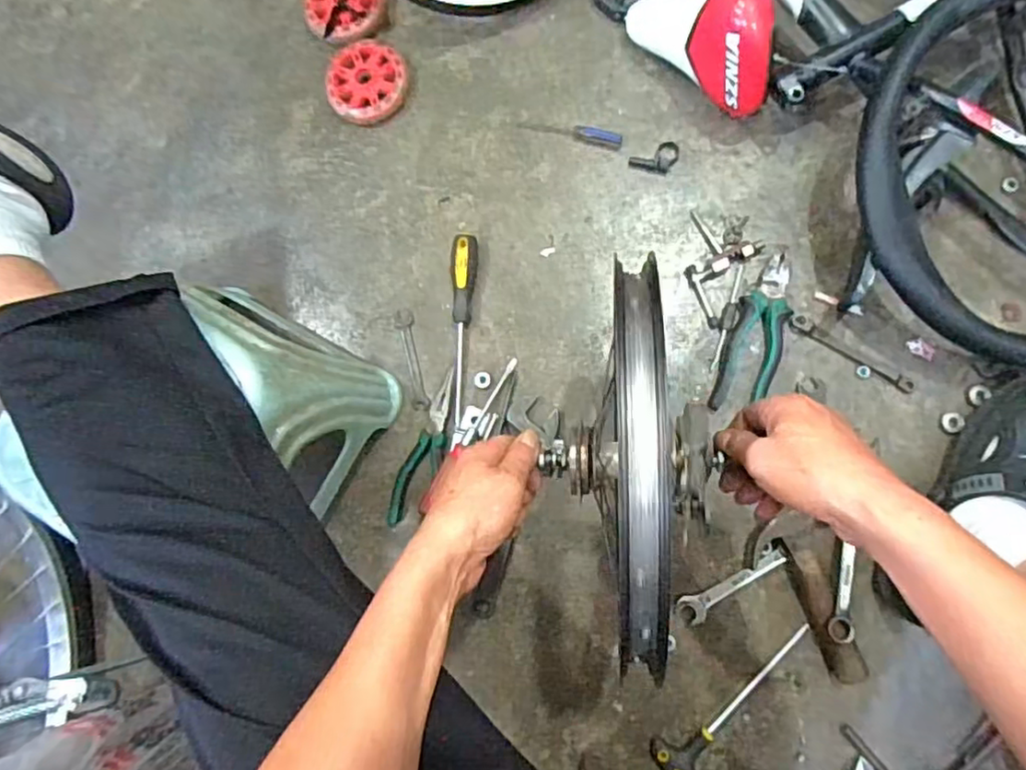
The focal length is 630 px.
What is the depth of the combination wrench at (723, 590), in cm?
66.3
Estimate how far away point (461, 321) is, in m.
0.708
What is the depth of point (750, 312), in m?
0.677
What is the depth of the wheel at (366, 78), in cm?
77.4
